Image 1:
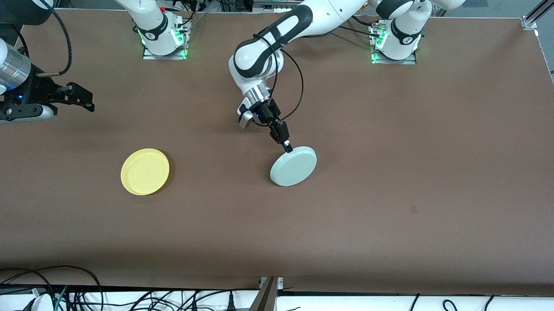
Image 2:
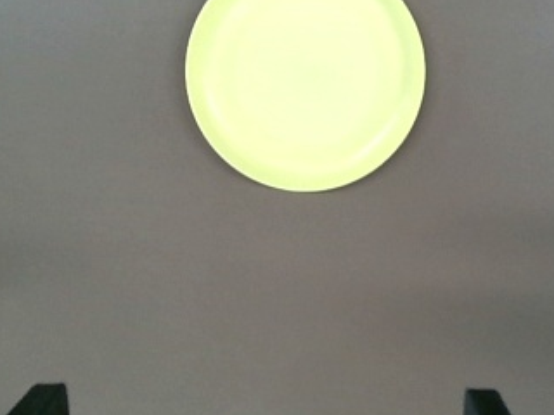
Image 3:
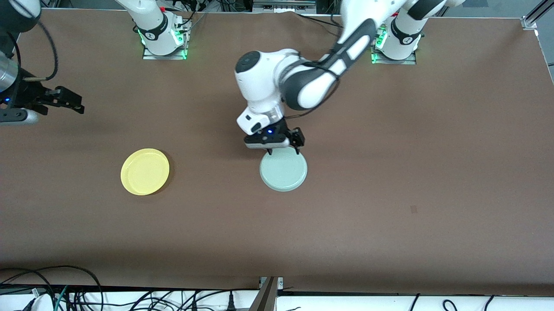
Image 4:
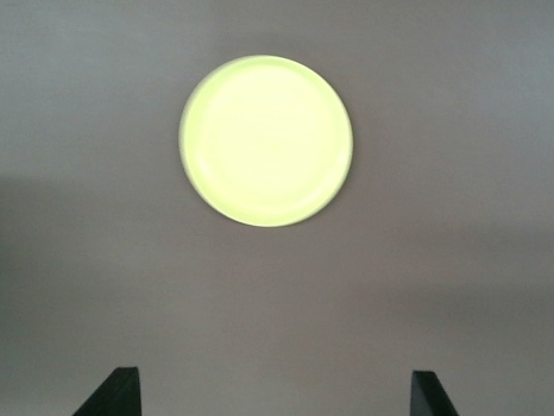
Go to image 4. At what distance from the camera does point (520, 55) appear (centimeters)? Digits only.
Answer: 48
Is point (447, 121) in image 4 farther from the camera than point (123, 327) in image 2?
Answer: no
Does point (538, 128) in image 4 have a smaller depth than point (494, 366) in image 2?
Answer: yes
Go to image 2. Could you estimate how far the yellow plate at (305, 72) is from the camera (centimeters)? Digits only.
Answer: 52
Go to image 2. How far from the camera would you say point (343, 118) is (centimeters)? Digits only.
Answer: 53
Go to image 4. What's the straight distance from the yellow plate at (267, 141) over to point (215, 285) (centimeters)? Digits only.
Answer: 18
